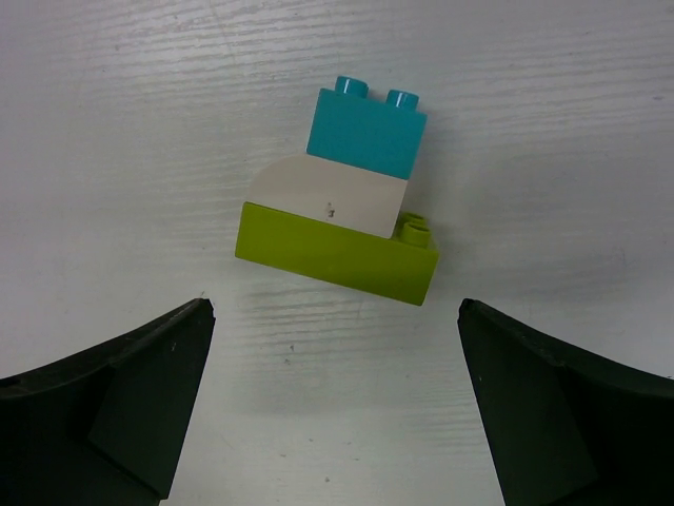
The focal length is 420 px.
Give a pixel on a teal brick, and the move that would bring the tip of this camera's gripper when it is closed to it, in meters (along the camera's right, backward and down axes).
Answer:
[369,132], offset (0.010, 0.031, -0.055)

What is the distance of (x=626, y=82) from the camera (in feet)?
0.441

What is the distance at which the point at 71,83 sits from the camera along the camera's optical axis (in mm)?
154

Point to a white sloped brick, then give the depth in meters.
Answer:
[326,196], 0.125 meters

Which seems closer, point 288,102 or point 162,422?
point 162,422

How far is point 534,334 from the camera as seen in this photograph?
0.345 ft

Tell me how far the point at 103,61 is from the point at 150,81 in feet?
0.061

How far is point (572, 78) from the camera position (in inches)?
5.33

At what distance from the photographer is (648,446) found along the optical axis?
0.192 feet

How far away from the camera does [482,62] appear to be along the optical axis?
137 mm

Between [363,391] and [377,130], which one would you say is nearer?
[377,130]

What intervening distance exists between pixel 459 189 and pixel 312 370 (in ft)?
0.320

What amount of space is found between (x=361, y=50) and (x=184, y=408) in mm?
129

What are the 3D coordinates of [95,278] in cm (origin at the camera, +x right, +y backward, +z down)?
(-10.3, -17.9, 1.2)

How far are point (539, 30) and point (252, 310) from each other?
5.74 inches

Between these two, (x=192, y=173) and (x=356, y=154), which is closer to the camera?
(x=356, y=154)

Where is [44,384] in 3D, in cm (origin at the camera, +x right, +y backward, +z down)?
(-5.3, -7.5, 2.4)

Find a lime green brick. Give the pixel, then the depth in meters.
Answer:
[337, 255], 0.131 meters

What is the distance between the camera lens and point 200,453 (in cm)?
20.3

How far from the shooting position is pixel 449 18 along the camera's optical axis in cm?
13.4
